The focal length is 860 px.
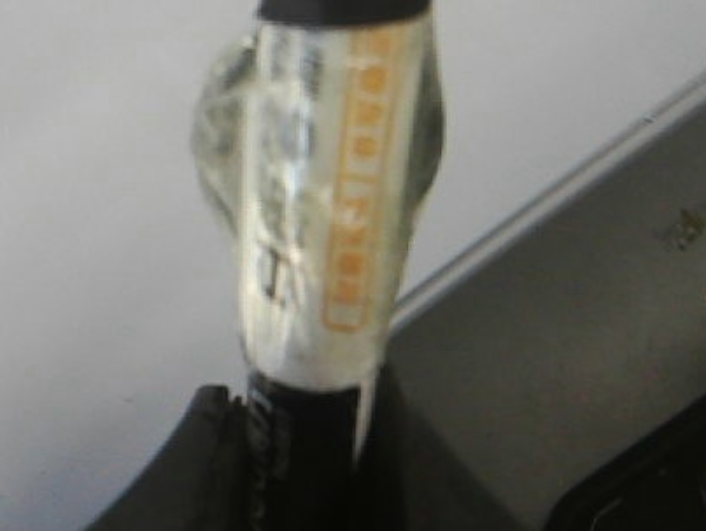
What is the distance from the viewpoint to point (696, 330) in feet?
3.415

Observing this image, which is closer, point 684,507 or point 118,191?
point 118,191

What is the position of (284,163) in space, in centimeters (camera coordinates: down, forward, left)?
(-1.0, 8.5, 0.7)

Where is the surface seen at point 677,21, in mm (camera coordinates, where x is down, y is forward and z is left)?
(-99, 357, -131)

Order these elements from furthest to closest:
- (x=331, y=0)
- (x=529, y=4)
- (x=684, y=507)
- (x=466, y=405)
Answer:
(x=466, y=405)
(x=684, y=507)
(x=529, y=4)
(x=331, y=0)

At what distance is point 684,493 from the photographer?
2.960ft

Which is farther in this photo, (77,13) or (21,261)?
(21,261)

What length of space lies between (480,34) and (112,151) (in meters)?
0.137

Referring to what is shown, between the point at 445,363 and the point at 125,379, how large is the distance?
772 mm

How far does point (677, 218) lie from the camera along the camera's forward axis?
41.69 inches

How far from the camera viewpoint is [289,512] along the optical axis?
106 mm

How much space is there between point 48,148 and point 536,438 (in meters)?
0.889

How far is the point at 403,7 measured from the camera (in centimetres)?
7.6

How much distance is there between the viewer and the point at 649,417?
103.6 centimetres

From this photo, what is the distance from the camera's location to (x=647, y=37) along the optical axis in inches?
13.95

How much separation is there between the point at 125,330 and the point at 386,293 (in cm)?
23.9

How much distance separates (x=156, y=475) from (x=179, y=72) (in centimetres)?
18.7

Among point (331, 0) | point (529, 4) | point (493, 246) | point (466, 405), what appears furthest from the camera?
point (466, 405)

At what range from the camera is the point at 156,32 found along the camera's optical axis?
0.247 meters

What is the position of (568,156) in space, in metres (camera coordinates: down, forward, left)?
(-0.047, 0.380, -0.094)

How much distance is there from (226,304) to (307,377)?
0.794 ft

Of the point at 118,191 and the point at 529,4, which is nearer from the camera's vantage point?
the point at 118,191

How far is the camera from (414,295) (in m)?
0.390
